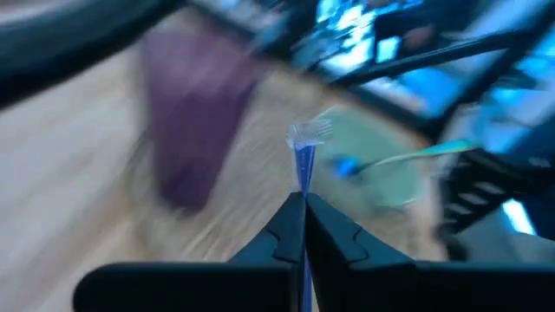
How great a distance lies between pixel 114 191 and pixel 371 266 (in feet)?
0.937

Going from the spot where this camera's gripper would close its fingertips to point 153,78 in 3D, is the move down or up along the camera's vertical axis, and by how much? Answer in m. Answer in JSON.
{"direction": "up", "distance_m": 0.072}

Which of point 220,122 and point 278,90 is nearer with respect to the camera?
point 220,122

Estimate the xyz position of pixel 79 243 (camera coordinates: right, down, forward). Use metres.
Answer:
(-0.169, 0.071, 0.235)

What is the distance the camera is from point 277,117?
0.447 metres

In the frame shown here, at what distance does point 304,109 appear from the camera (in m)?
0.496

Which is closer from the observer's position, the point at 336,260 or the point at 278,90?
the point at 336,260

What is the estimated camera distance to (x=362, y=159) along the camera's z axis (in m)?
0.391

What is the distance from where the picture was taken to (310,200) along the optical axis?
0.098 meters

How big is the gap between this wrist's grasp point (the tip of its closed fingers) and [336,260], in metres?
0.045

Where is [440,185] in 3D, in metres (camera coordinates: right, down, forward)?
(0.291, 0.047, 0.502)

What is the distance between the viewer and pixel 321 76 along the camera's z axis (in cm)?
59.7

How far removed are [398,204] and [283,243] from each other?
29.4cm

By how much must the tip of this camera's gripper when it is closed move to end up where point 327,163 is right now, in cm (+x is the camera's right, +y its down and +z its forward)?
(5.4, -1.3, 26.7)

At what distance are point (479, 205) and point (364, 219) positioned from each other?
1.464ft

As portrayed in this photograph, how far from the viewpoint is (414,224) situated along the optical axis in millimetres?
402

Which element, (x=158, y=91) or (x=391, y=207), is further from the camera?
(x=391, y=207)

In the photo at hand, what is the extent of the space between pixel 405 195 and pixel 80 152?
0.363 meters

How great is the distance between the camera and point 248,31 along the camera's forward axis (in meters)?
0.597

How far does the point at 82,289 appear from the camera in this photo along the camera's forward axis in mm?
36

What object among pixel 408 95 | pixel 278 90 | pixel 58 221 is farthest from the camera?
pixel 408 95

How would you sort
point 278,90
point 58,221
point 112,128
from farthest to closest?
point 278,90 > point 112,128 > point 58,221

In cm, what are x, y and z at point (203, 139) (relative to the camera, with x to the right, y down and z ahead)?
(-5.8, -1.5, 21.5)

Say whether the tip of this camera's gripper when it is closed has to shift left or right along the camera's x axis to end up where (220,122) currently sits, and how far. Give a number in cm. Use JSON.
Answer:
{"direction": "left", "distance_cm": 5.3}

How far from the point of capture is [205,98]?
0.189 metres

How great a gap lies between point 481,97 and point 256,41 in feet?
1.479

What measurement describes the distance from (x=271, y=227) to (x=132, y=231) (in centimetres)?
23.2
